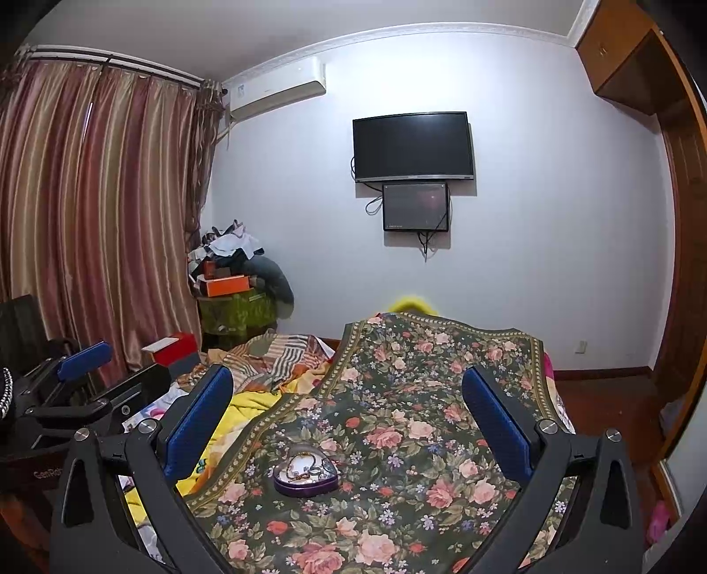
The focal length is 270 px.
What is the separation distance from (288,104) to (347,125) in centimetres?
57.8

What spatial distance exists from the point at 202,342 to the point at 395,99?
2.195 m

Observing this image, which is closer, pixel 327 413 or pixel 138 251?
pixel 327 413

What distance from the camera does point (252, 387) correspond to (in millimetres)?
928

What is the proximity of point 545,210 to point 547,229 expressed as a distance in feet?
0.384

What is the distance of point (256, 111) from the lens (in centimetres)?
181.6

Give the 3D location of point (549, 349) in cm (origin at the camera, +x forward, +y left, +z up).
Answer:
(141.1, -136.5, -38.2)

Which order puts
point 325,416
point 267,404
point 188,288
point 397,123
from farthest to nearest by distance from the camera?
point 188,288 → point 397,123 → point 267,404 → point 325,416

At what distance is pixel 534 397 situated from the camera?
0.650 meters

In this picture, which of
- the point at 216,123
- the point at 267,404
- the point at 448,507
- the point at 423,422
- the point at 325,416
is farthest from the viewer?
the point at 216,123

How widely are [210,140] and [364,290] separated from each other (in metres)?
1.850

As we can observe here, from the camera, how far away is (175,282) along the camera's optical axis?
1691mm

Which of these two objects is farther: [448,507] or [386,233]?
[386,233]

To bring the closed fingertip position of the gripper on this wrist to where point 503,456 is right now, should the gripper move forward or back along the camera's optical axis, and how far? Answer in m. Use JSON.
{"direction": "back", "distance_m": 0.055}

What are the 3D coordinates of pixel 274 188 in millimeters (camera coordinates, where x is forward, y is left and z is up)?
(1905, 527, 777)

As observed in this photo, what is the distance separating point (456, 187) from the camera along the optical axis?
4.777ft

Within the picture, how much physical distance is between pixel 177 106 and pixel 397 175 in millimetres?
1922

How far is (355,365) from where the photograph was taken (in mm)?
818

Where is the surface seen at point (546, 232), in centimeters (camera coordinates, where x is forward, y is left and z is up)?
(129.1, -122.6, 36.2)

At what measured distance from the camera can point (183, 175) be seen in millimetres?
1754

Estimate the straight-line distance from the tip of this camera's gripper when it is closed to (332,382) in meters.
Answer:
0.679

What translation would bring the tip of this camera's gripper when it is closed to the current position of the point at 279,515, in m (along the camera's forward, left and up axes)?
(0.156, 0.094, -0.283)

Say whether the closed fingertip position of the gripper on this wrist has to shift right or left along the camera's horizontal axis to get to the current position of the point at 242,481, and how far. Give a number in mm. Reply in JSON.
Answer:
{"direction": "left", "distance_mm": 182}

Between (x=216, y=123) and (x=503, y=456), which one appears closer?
(x=503, y=456)

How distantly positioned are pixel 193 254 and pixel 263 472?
1946mm

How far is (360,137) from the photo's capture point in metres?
1.539

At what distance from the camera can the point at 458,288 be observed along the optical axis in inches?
62.43
